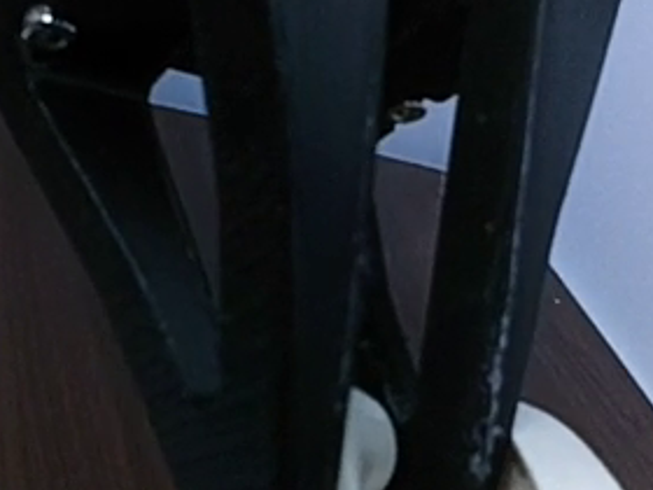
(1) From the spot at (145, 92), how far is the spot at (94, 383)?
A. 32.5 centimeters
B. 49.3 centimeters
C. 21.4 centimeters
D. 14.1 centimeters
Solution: A.
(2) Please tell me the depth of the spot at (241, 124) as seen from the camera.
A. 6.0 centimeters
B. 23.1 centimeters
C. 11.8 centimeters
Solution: A.
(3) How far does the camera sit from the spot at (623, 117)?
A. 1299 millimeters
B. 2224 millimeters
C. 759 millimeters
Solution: C.
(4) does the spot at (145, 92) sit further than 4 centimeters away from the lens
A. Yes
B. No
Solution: A.
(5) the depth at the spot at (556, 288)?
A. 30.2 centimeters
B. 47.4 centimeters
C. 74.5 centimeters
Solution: C.
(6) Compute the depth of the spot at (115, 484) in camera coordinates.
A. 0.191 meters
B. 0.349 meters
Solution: B.
